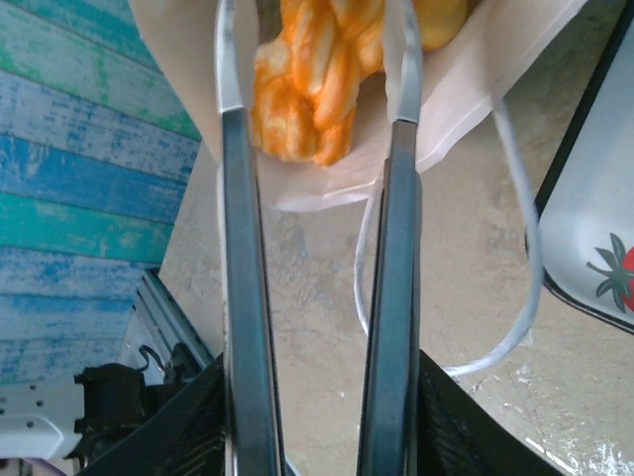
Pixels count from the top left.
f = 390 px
Query: In the end effector frame, what up/down move lines me up with the paper bag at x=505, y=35?
Result: 7.3 cm up
Query: Are my fingertips within 7.6 cm of the orange pastry? Return a boolean.
Result: false
Query: How much further along its pointing direction must the tool tip go to reach the level of the strawberry-printed tray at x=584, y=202?
Result: 13.6 cm
Query: Say the depth of the paper bag.
Result: 15.8 cm
Query: So is the strawberry-printed tray left of the fingers, or right of them?
Result: right
